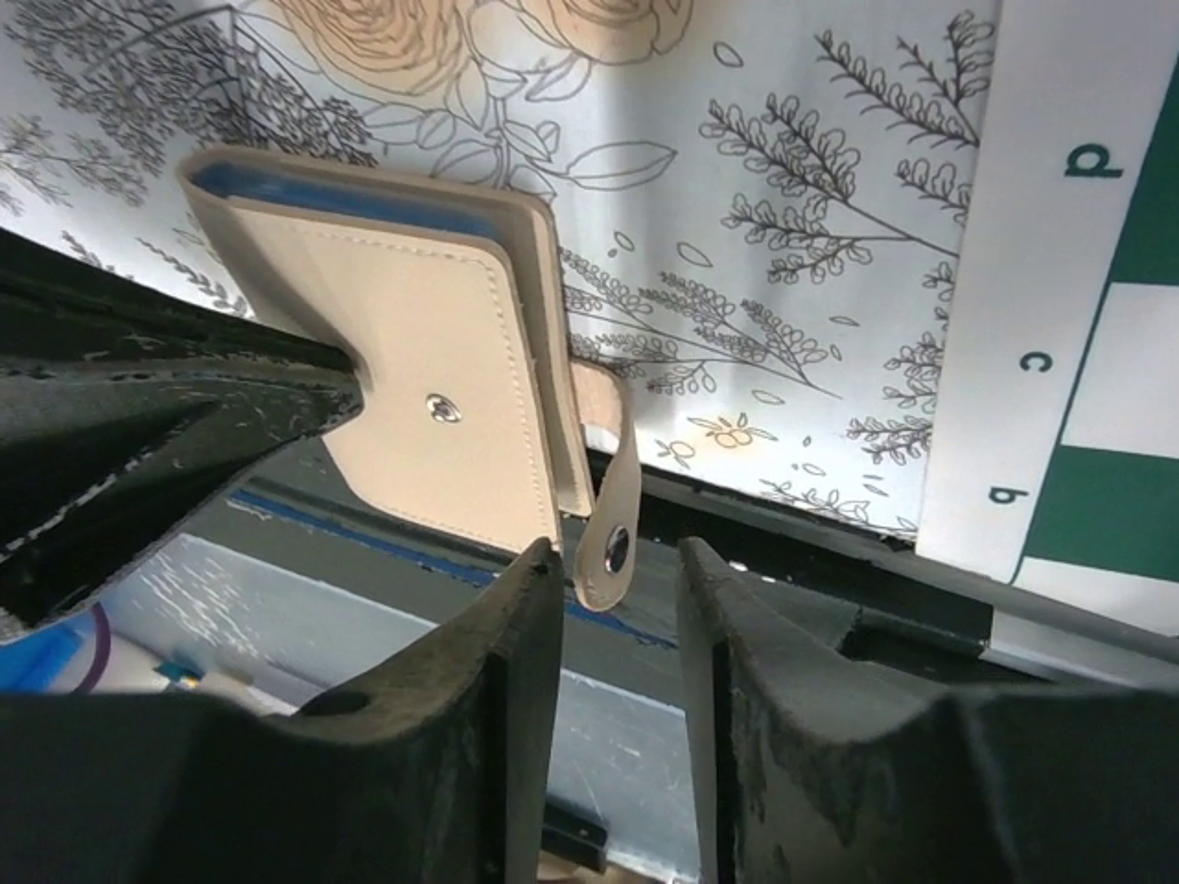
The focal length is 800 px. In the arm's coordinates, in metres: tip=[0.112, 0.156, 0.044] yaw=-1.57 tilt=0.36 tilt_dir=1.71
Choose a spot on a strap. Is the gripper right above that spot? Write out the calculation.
Strap: pixel (607, 551)
Where the gripper would land: (686, 393)
Error right in the picture ≈ -0.004 m
Error up in the picture ≈ -0.010 m
Picture right, in the arm's axes = (cos(yaw), sin(yaw)) = (cos(-1.57), sin(-1.57)) = (0.001, -1.000)
Picture up, in the arm's axes = (-sin(yaw), cos(yaw)) = (1.000, 0.001)
Move = error right · picture right + error up · picture up = -0.004 · (0.001, -1.000) + (-0.010) · (1.000, 0.001) = (-0.010, 0.004) m
New position = tip + move = (0.112, 0.156) + (-0.010, 0.004) = (0.102, 0.160) m
Length of the move = √((-0.010)² + 0.004²) = 0.011 m
Lined up (within 0.02 m)? 0.011 < 0.02, so yes
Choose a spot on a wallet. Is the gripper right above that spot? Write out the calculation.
Wallet: pixel (395, 266)
Where the gripper would land: (686, 393)
Error right in the picture ≈ -0.055 m
Error up in the picture ≈ 0.031 m
Picture right, in the arm's axes = (cos(yaw), sin(yaw)) = (cos(-1.57), sin(-1.57)) = (0.001, -1.000)
Picture up, in the arm's axes = (-sin(yaw), cos(yaw)) = (1.000, 0.001)
Move = error right · picture right + error up · picture up = -0.055 · (0.001, -1.000) + 0.031 · (1.000, 0.001) = (0.031, 0.055) m
New position = tip + move = (0.112, 0.156) + (0.031, 0.055) = (0.143, 0.211) m
Length of the move = √(0.031² + 0.055²) = 0.063 m
Lined up (within 0.02 m)? 0.063 ≥ 0.02, so no
